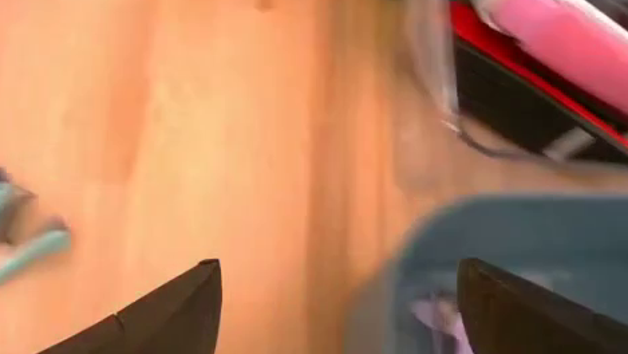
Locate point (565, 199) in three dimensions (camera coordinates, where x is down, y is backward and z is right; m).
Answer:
(0.009, -0.177, 0.102)

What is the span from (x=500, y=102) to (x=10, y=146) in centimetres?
31.6

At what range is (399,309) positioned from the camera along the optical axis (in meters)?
0.267

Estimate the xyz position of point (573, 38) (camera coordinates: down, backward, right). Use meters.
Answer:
(-0.082, -0.266, 0.154)

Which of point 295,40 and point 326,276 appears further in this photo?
point 295,40

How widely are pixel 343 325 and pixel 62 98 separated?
0.745ft

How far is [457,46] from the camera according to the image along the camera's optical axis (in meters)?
0.284

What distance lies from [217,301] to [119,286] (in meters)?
0.179

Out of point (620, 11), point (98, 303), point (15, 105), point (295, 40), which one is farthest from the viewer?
point (620, 11)

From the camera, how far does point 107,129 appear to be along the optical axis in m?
0.272

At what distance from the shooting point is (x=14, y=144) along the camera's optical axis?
258 millimetres

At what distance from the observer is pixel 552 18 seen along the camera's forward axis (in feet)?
0.862

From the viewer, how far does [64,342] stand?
0.061 meters

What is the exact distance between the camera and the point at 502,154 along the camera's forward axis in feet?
1.054

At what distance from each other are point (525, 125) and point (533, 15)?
7.6 centimetres

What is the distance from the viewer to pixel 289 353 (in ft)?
0.838

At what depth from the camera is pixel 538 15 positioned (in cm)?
26.4

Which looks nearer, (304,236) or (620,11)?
(304,236)

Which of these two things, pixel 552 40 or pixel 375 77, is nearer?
pixel 552 40

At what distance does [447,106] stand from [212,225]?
15.3 centimetres

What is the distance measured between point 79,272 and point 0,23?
173 millimetres

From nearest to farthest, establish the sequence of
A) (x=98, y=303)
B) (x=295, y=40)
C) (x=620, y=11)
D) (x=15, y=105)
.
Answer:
(x=98, y=303) → (x=15, y=105) → (x=295, y=40) → (x=620, y=11)

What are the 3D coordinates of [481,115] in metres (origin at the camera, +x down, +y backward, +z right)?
(-0.043, -0.318, 0.120)
